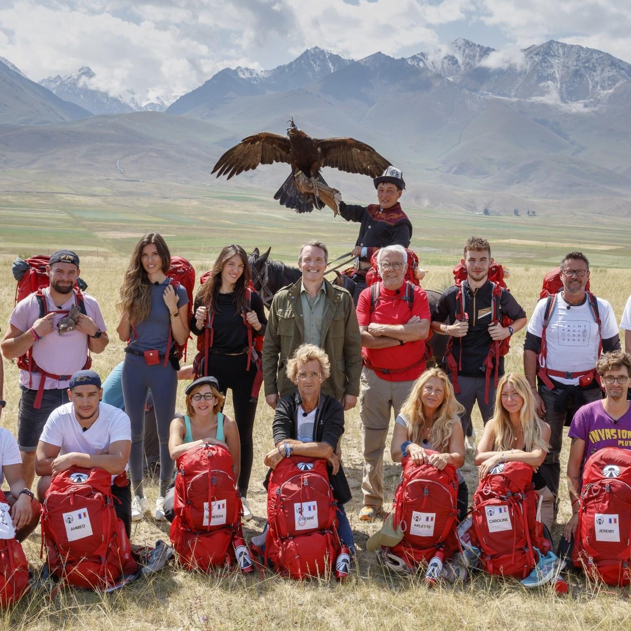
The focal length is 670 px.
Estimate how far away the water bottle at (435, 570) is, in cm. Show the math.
Opposite edges: (440, 550), (428, 586)
True size ~ 25.7 cm
Size in the image = sqrt((440 - 428)**2 + (586 - 550)**2) = 38 px
Distance = focal length * true size / size in the image = 670 * 25.7 / 38 = 453.1 cm
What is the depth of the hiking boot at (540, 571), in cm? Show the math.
Opposite edges: (550, 550), (528, 587)
True size ~ 28.5 cm
Size in the image = sqrt((550 - 528)**2 + (587 - 550)**2) = 43 px
Distance = focal length * true size / size in the image = 670 * 28.5 / 43 = 444.1 cm
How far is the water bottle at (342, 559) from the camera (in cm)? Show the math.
Opposite edges: (343, 543), (339, 579)
True size ~ 24.5 cm
Size in the image = sqrt((343 - 339)**2 + (579 - 543)**2) = 36 px
Distance = focal length * true size / size in the image = 670 * 24.5 / 36 = 456.0 cm
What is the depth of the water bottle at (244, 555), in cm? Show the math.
Opposite edges: (235, 536), (248, 573)
True size ~ 25.9 cm
Size in the image = sqrt((248 - 235)**2 + (573 - 536)**2) = 39 px
Distance = focal length * true size / size in the image = 670 * 25.9 / 39 = 444.9 cm
